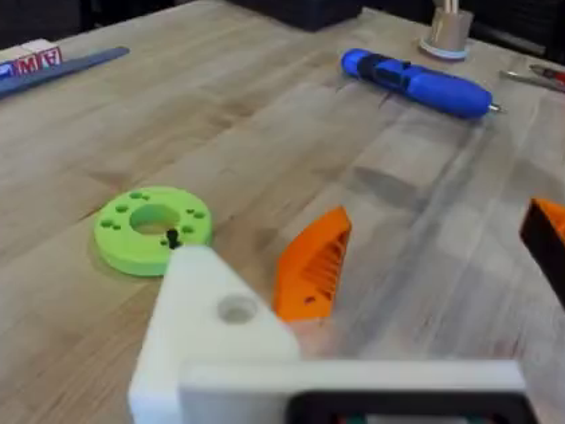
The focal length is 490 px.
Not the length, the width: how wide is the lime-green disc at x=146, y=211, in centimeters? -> 8.6
